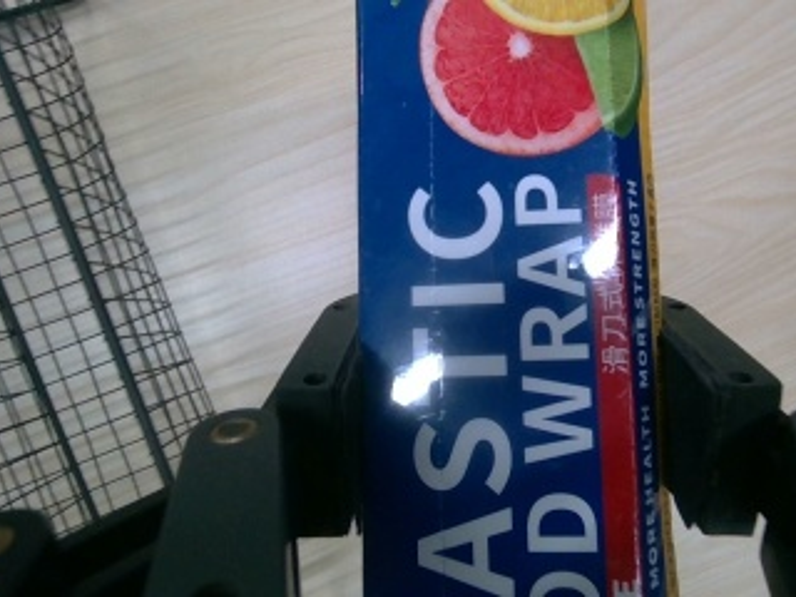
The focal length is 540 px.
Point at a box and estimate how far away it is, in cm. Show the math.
Location: (508, 254)
Edge pixels: (363, 300), (659, 296)
Span in the image = sqrt((659 - 363)**2 + (300 - 296)**2) = 296 px
Real span ~ 4.5 cm
Distance from the camera = focal length * real span / span in the image = 540 * 4.5 / 296 = 8.2 cm
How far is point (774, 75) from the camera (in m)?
0.328
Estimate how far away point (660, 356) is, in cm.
8.4
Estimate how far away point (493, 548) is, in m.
0.078
